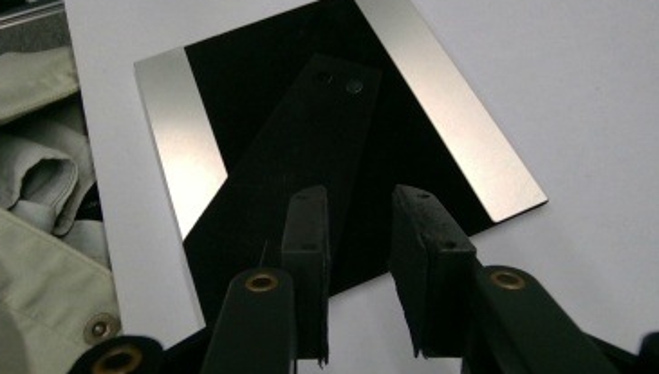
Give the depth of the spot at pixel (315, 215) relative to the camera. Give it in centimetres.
I'd estimate 8.8 centimetres.
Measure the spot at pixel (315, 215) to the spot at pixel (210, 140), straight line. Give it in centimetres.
Close to 12.9 centimetres.
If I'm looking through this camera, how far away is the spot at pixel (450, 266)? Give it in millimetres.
I'd estimate 73 millimetres.
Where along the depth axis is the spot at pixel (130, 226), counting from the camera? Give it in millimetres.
The spot at pixel (130, 226) sits about 185 millimetres away.
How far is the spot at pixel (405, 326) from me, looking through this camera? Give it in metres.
Close to 0.164 metres.
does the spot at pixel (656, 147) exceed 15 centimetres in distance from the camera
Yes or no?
Yes.
